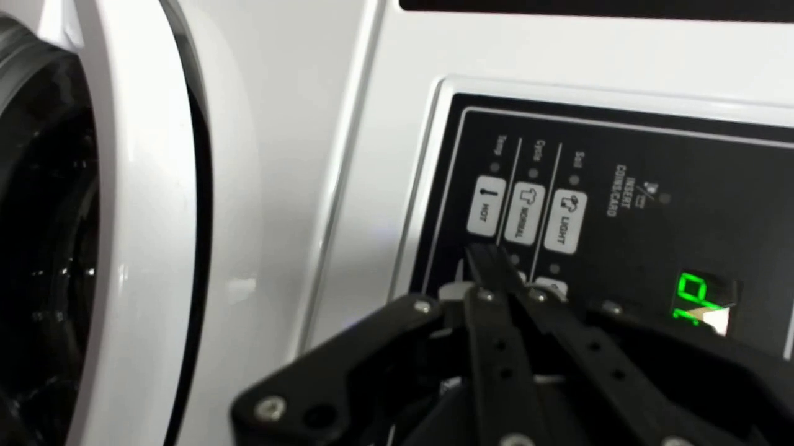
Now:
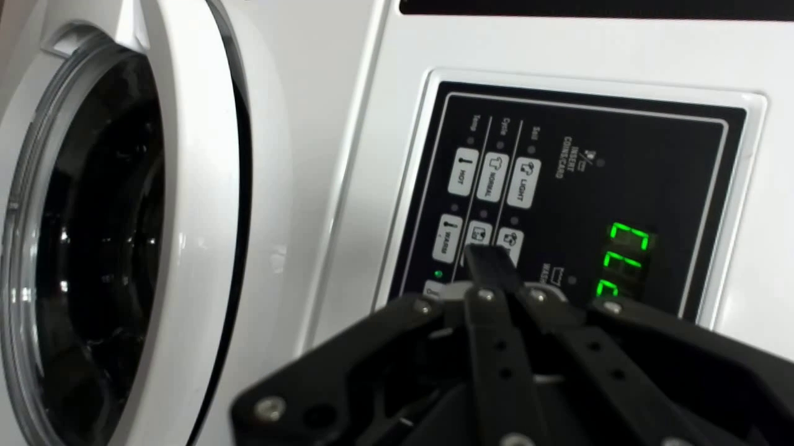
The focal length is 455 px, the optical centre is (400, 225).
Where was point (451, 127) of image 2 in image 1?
[470, 150]
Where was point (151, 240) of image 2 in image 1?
[90, 270]
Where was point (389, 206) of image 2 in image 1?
[391, 247]
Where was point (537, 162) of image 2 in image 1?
[582, 196]
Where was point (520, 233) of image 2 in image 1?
[562, 284]
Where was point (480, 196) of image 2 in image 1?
[509, 236]
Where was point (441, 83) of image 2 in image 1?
[456, 95]
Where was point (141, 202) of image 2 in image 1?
[78, 227]
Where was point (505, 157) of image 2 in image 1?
[540, 189]
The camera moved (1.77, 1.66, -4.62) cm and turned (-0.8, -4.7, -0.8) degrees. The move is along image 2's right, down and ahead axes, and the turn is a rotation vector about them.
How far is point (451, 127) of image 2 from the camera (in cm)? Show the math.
Match in image 1: (470, 150)
Lens distortion: small
Without the rotation = (470, 150) rotated by (0.8, 4.7, 0.8) degrees = (510, 143)
Shift in x = 510 − 451 = 59 px
Pixels from centre = 510 − 400 = 110 px
Depth = (focal length × move right − pixels from centre × move ahead) / shift = (455 × 1.77 − 110 × (-4.62)) / 59 = (805.35 − (-508.2)) / 59 = 1313.55 / 59 = 22.3 cm
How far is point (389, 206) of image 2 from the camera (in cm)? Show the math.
Match in image 1: (391, 247)
Lens distortion: small
Without the rotation = (391, 247) rotated by (0.8, 4.7, 0.8) degrees = (428, 241)
Shift in x = 428 − 389 = 39 px
Pixels from centre = 428 − 400 = 28 px
Depth = (focal length × move right − pixels from centre × move ahead) / shift = (455 × 1.77 − 28 × (-4.62)) / 39 = (805.35 − (-129.36)) / 39 = 934.71 / 39 = 24.0 cm
